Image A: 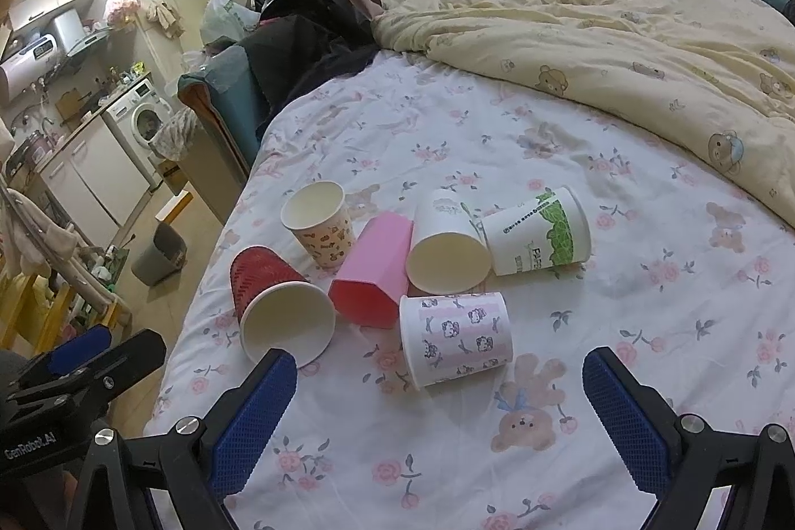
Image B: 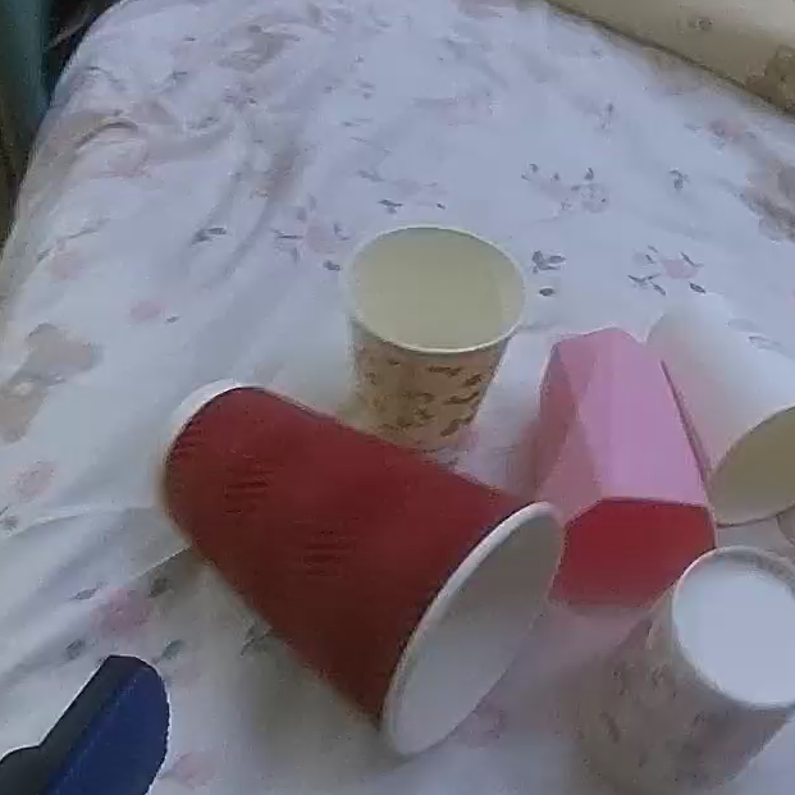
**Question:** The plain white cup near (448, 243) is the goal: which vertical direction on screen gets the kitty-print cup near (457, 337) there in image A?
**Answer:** up

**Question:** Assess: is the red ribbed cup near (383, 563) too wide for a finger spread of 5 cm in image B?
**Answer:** yes

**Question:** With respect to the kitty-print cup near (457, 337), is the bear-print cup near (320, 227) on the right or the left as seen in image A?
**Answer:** left

